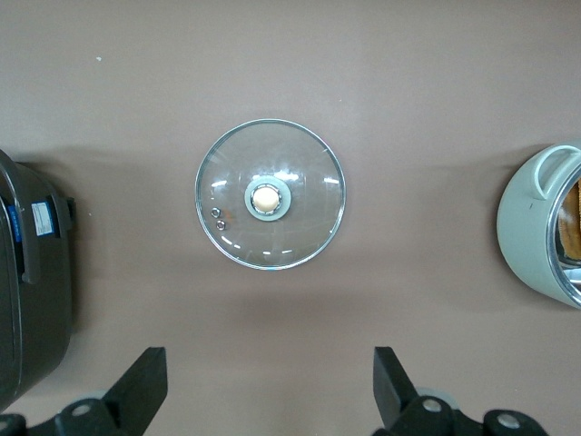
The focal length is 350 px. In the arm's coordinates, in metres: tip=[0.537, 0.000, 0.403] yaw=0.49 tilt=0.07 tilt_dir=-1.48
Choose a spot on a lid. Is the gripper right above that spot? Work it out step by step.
Lid: pixel (270, 195)
Where the gripper would land: (294, 221)
Error right in the image ≈ -0.032 m
Error up in the image ≈ 0.046 m
Image right, in the arm's axes = (cos(yaw), sin(yaw)) = (cos(0.49), sin(0.49)) = (0.882, 0.471)
Image up, in the arm's axes = (-sin(yaw), cos(yaw)) = (-0.471, 0.882)
Move = error right * image right + error up * image up = -0.032 * (0.882, 0.471) + 0.046 * (-0.471, 0.882) = (-0.050, 0.025) m
Target = tip + move = (0.537, 0.000) + (-0.050, 0.025) = (0.487, 0.025) m
Distance to move = sqrt((-0.050)^2 + 0.025^2) = 0.056 m
Lined up (within 0.02 m)? 0.056 >= 0.02, so no
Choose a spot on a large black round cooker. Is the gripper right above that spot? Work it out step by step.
Large black round cooker: pixel (32, 273)
Where the gripper would land: (294, 221)
Error right in the image ≈ -0.341 m
Error up in the image ≈ -0.044 m
Image right, in the arm's axes = (cos(yaw), sin(yaw)) = (cos(0.49), sin(0.49)) = (0.882, 0.471)
Image up, in the arm's axes = (-sin(yaw), cos(yaw)) = (-0.471, 0.882)
Move = error right * image right + error up * image up = -0.341 * (0.882, 0.471) + (-0.044) * (-0.471, 0.882) = (-0.280, -0.199) m
Target = tip + move = (0.537, 0.000) + (-0.280, -0.199) = (0.257, -0.199) m
Distance to move = sqrt((-0.280)^2 + (-0.199)^2) = 0.344 m
Lined up (within 0.02 m)? 0.344 >= 0.02, so no
